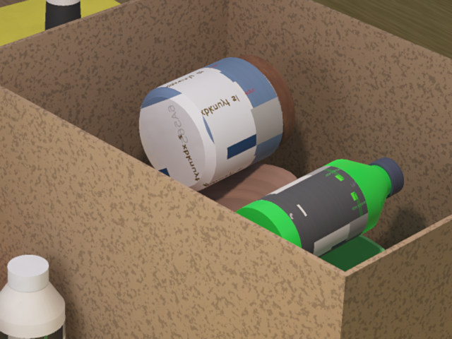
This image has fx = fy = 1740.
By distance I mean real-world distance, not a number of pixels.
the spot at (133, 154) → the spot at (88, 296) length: 0.24 m.
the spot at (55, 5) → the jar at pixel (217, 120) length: 0.19 m.
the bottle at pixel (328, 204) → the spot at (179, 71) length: 0.29 m.
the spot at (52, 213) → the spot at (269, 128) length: 0.20 m.
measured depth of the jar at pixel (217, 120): 1.34 m.
